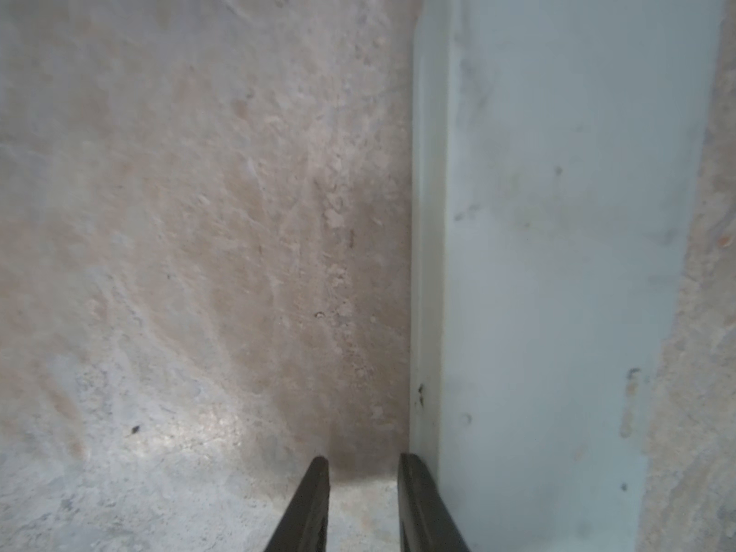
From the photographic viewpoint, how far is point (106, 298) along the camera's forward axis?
8.7cm

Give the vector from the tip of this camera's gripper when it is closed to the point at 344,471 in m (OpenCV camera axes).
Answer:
(-0.007, 0.007, 0.009)

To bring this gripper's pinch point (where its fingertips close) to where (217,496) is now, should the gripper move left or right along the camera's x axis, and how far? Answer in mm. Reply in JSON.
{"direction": "left", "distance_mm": 49}

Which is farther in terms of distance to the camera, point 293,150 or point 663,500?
point 663,500

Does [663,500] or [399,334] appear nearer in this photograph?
[399,334]

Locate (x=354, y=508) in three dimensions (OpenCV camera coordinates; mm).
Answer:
(-5, 75, 104)

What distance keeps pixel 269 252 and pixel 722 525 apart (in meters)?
0.217

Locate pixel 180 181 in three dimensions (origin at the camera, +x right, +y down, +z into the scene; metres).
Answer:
(-0.052, -0.024, 0.086)

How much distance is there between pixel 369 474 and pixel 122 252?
9.9 cm

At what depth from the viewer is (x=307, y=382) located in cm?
9.7

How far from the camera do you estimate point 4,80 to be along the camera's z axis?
0.255 feet

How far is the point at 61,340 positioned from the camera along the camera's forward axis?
3.40 inches

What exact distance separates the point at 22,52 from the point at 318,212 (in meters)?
0.080

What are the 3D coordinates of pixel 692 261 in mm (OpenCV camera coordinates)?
(117, -5, 113)

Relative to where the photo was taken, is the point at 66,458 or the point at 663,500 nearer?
the point at 66,458

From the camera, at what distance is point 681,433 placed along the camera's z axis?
0.401 feet

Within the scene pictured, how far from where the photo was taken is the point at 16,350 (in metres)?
0.085

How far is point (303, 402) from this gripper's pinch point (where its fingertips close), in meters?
0.027

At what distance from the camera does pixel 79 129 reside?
0.266ft

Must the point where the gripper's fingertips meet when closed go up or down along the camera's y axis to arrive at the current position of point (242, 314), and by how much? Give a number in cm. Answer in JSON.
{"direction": "up", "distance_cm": 4.4}

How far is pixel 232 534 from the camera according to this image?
0.327 feet

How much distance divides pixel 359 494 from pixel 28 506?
0.102m

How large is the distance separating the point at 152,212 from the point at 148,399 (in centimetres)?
5.2

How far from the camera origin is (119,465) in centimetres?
9.3
